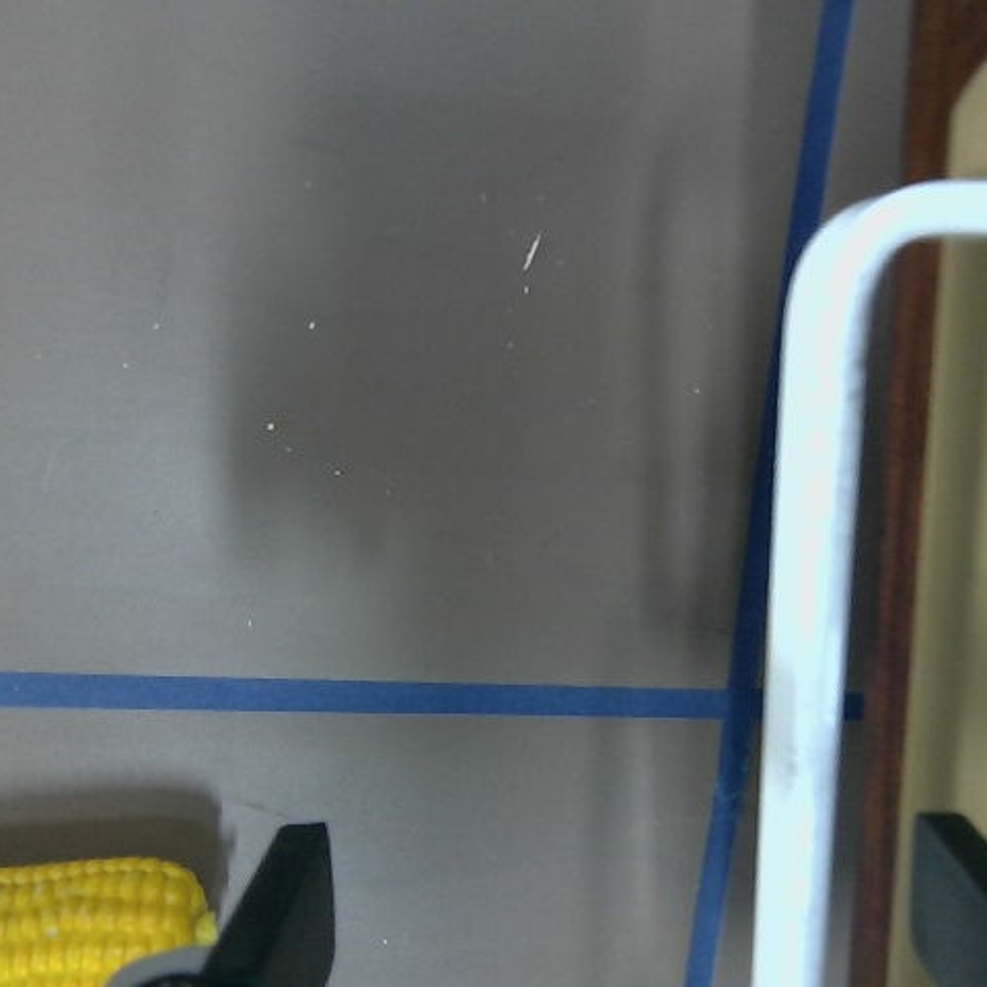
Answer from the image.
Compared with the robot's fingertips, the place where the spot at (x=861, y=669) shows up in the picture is higher.
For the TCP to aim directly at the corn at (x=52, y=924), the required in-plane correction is 13.5 centimetres left and 5.7 centimetres down.
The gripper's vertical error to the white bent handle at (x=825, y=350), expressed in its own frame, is 8.1 centimetres up.
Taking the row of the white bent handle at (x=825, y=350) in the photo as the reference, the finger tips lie below it.
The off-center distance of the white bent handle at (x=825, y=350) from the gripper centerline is 2.9 centimetres right.
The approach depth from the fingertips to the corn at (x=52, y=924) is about 7.0 centimetres.
